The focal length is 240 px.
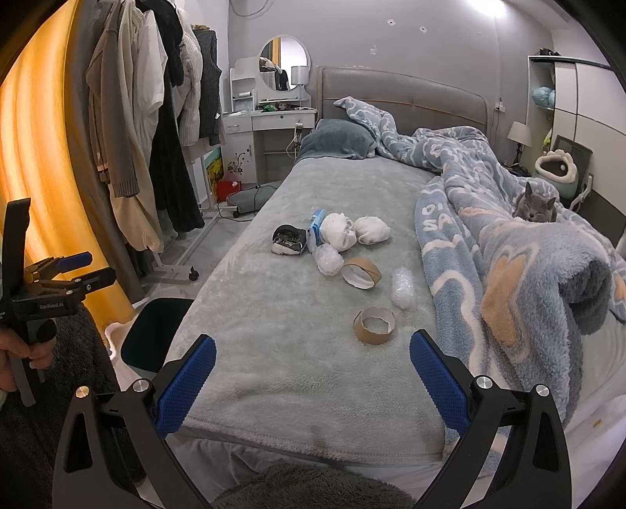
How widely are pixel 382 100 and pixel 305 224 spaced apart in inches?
64.34

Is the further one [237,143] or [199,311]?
[237,143]

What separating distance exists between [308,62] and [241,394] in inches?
86.67

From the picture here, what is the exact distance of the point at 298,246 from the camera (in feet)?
1.36

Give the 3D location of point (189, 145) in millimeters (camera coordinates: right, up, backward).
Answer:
(-682, 658, -1093)

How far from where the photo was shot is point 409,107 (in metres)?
1.48

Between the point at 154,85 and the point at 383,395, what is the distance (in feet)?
3.04

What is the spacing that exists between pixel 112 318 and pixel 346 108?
5.805 feet

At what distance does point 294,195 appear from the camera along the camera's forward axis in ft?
2.18

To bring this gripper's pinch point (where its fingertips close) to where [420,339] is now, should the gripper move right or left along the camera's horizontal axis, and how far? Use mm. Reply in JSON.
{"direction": "right", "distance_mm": 49}

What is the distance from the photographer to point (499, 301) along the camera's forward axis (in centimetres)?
17.9

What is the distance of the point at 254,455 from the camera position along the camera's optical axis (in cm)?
17.9

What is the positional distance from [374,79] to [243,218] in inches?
58.96

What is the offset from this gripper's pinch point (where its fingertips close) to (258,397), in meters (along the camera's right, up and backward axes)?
(-0.055, -0.097, -0.080)

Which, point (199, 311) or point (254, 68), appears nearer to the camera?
point (199, 311)

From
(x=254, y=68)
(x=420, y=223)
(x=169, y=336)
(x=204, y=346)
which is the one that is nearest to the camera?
(x=204, y=346)

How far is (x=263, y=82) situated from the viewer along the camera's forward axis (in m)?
1.59

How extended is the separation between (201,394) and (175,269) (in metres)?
0.99

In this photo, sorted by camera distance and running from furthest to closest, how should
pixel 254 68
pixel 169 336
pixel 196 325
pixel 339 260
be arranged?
pixel 254 68 > pixel 169 336 > pixel 339 260 > pixel 196 325

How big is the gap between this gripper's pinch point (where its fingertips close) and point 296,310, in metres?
0.18

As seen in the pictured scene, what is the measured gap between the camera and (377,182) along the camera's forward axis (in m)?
0.76

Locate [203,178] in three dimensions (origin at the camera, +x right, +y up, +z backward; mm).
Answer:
(-768, 596, -1488)

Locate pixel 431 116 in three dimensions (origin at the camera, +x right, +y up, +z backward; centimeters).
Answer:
(95.2, 117.9, -148.6)

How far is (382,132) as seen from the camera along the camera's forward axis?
1197 mm

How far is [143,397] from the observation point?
0.180 ft

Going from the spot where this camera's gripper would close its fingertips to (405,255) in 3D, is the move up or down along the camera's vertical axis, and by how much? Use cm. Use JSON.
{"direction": "up", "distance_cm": 5.1}
